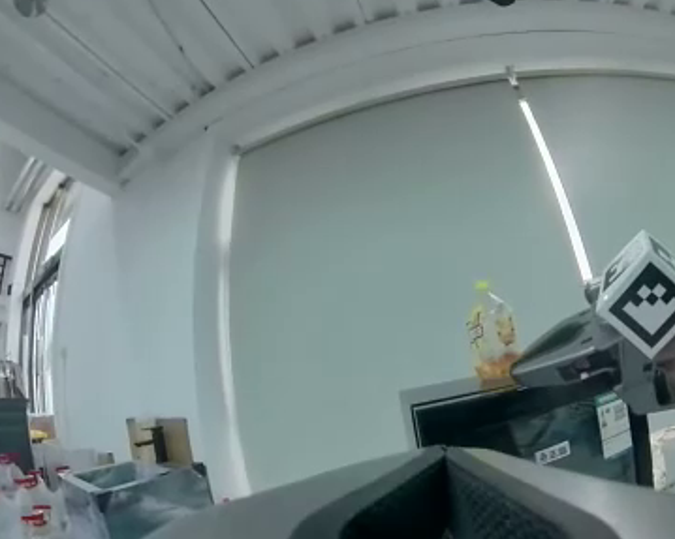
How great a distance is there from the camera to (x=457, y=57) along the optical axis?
1334 mm

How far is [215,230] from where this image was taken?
169.4 centimetres

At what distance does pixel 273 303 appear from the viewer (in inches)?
58.34

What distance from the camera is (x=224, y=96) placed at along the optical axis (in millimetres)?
1770

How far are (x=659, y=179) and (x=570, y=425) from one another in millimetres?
1492

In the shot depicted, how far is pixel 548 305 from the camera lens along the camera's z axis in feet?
2.998

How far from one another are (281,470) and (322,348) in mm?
648

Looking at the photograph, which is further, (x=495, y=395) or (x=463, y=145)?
(x=463, y=145)

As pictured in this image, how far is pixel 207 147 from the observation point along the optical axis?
5.964ft

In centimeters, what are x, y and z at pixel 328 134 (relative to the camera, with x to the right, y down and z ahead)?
(-8.5, -79.4, 167.4)

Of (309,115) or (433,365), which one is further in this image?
(309,115)

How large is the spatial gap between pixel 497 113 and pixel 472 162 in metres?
0.362

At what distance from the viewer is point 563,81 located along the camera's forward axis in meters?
1.160

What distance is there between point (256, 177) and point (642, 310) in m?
1.930

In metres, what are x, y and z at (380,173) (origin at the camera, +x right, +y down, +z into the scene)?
(0.201, -0.491, 1.430)

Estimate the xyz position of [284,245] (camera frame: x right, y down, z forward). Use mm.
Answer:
(-275, -128, 1552)

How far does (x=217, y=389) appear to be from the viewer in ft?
4.554

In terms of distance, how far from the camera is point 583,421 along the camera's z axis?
0.271 m

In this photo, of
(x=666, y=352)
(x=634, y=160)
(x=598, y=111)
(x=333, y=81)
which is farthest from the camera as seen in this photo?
(x=333, y=81)

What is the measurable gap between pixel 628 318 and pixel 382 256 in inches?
45.60

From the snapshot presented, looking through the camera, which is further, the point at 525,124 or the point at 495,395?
the point at 525,124

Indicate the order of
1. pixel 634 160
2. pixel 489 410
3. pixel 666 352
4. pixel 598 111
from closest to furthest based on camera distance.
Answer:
pixel 666 352, pixel 489 410, pixel 634 160, pixel 598 111

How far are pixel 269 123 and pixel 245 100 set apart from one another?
214mm
